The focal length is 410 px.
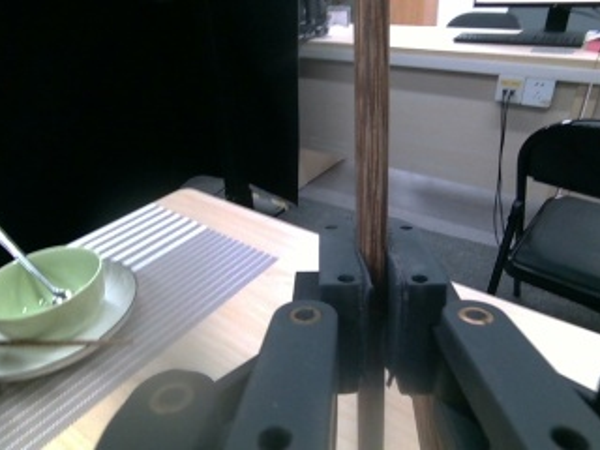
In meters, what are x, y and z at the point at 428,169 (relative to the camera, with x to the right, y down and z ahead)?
(0.528, -0.227, 1.638)

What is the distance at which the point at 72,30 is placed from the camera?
4.434 feet

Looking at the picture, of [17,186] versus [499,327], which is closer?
[499,327]

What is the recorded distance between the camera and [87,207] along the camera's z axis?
157.3 cm

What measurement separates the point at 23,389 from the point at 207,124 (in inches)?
60.73

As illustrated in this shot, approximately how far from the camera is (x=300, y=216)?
6.463ft

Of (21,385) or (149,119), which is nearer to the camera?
(21,385)

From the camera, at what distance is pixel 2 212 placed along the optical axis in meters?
1.337

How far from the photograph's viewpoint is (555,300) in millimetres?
1286

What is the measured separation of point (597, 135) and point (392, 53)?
3.147ft

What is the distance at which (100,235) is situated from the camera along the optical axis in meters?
0.666

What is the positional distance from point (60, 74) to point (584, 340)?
5.104 ft

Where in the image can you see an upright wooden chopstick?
(370, 141)

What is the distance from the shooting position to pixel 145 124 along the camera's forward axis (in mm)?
1682

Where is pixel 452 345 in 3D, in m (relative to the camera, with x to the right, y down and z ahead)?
(0.026, 0.020, 0.067)

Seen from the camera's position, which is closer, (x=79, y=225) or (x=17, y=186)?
(x=17, y=186)

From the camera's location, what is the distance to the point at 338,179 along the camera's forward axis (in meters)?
2.245

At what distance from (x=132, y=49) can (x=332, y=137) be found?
0.869 m
